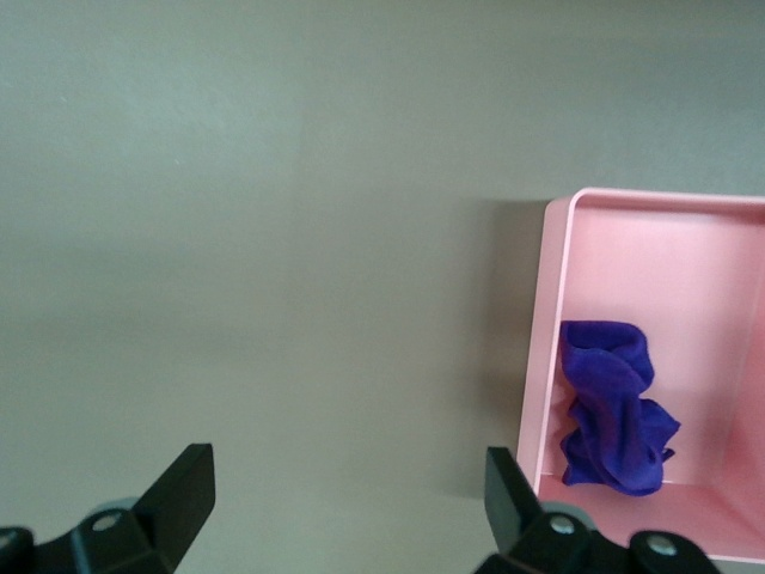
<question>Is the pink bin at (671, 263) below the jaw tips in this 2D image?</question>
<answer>No.</answer>
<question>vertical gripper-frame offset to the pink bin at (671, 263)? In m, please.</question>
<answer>Up: 0.050 metres.</answer>
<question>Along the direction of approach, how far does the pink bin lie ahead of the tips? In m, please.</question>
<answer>Approx. 0.300 metres.</answer>
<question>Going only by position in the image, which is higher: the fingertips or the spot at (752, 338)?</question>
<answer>The spot at (752, 338).</answer>
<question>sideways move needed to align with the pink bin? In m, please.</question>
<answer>Right: 0.300 metres.</answer>
